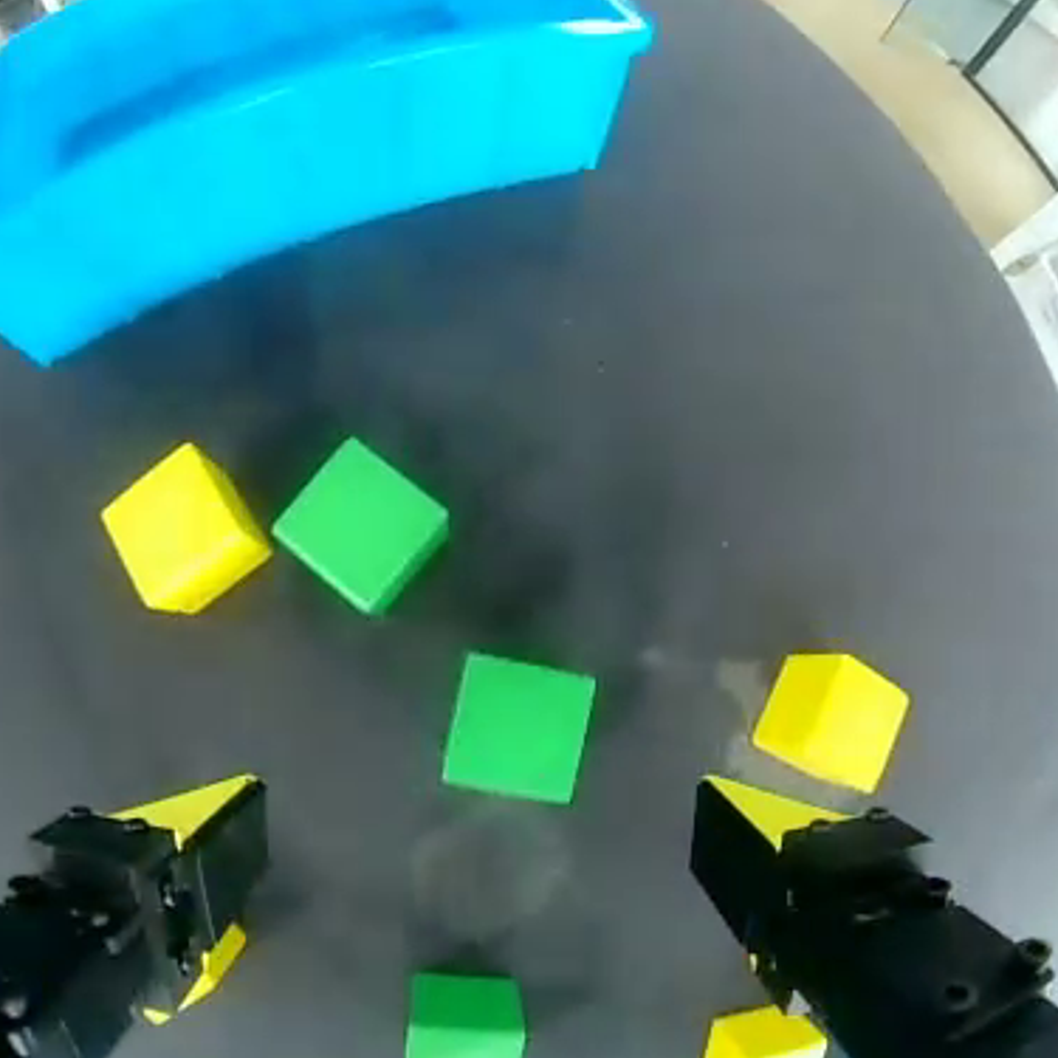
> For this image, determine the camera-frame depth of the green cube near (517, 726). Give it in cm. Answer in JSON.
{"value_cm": 12.4}
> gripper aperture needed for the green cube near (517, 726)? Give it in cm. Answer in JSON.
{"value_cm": 2.9}
